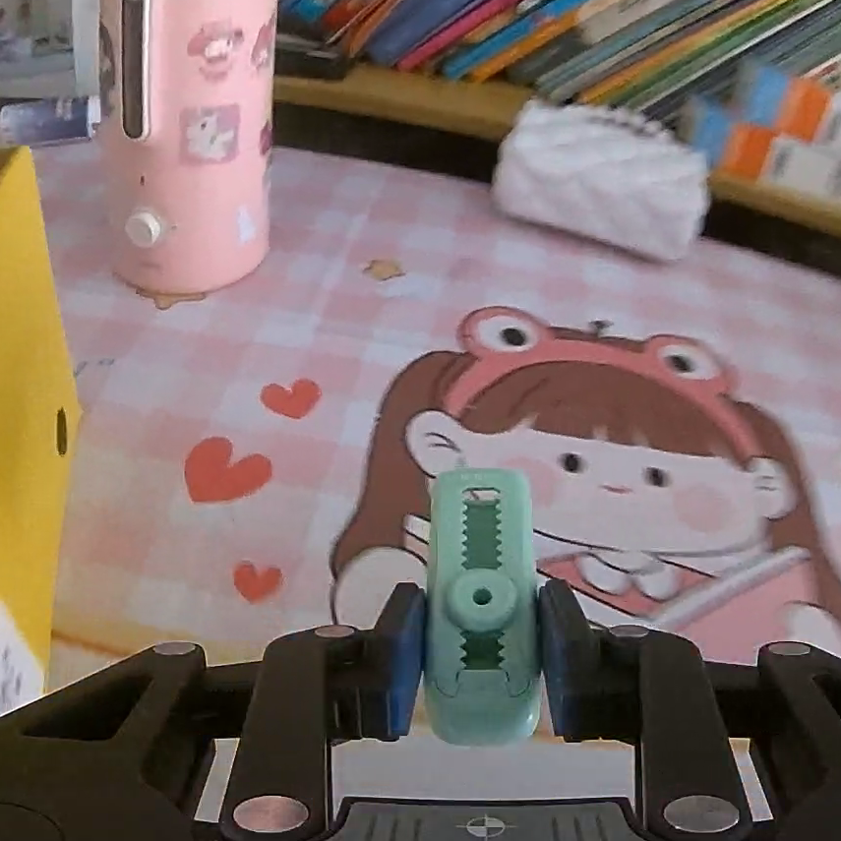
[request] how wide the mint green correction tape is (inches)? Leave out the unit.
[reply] 0.8
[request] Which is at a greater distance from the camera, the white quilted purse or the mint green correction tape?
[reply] white quilted purse
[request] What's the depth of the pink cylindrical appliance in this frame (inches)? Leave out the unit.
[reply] 9.7
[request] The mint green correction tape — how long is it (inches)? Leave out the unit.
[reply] 2.1
